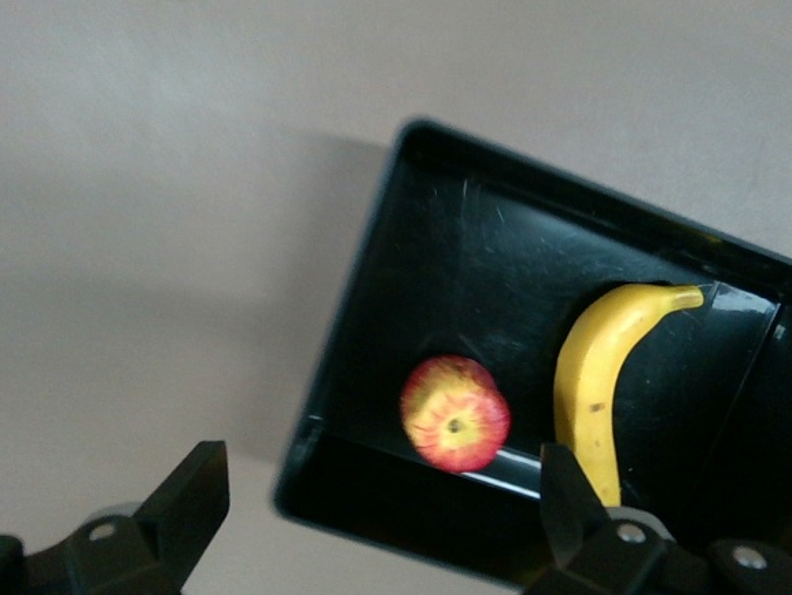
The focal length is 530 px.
**To guide a person at the camera from the banana at pixel <592, 375> to the apple at pixel <455, 411>, do I say go left or right?**
left

**If the wrist camera were aimed at the apple at pixel <455, 411>, which way should it pan to aim at the banana at pixel <592, 375>, right or left?**
right

